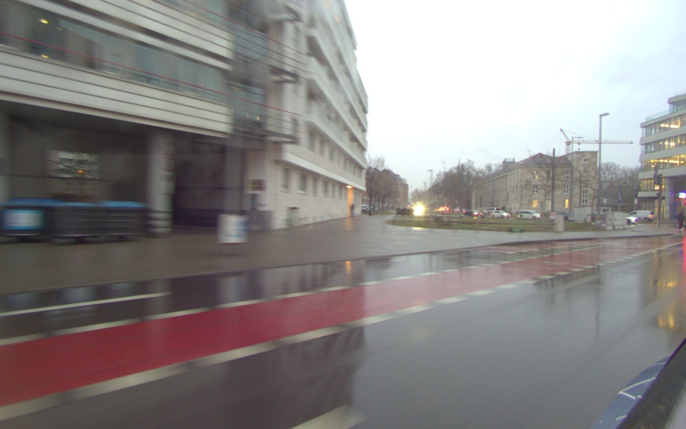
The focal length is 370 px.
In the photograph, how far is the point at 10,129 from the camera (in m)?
13.4

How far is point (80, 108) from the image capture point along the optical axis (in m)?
12.4

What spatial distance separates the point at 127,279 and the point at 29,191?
38.3ft

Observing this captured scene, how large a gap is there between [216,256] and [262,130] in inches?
366

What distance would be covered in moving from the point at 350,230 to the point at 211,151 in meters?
9.15

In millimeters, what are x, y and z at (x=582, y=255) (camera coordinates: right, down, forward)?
(8417, 1385, 13175)

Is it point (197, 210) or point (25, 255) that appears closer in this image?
point (25, 255)

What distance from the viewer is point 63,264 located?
8773mm

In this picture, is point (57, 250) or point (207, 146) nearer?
point (57, 250)

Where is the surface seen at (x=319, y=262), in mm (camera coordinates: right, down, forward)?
(-705, 1382, 10993)

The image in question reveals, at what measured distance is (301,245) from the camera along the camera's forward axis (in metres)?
14.1

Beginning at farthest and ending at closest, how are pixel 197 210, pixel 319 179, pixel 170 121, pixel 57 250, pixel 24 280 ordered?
pixel 319 179 → pixel 197 210 → pixel 170 121 → pixel 57 250 → pixel 24 280

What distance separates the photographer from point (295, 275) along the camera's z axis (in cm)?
2442

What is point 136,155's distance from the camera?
22.7m

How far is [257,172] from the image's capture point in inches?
810

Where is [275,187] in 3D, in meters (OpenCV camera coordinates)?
(-3.85, -1.49, 20.89)

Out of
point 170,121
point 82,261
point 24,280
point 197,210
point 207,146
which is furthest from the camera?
point 197,210

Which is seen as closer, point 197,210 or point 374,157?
point 197,210

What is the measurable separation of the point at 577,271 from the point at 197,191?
1910 centimetres

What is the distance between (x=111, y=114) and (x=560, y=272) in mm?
15134

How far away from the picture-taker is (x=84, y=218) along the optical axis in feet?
39.0

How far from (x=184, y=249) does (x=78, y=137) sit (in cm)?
1020

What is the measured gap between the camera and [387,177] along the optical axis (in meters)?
77.5
